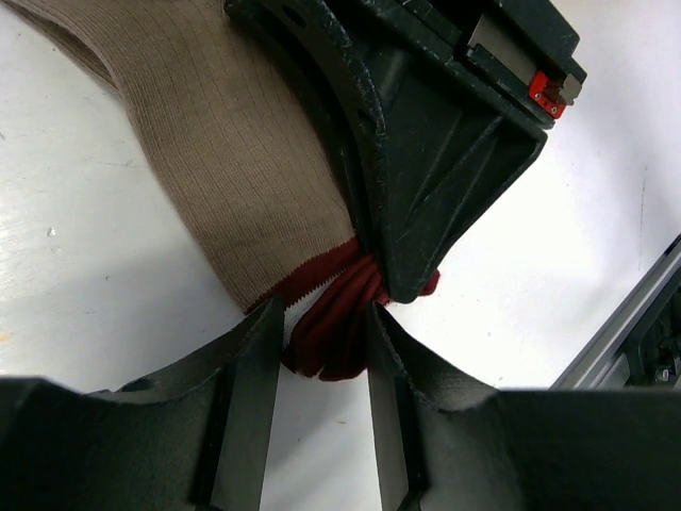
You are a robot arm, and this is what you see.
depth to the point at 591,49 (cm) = 33.0
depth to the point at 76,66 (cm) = 12.6
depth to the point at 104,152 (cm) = 12.9
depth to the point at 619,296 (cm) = 33.7
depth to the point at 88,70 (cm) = 12.7
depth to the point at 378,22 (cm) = 10.3
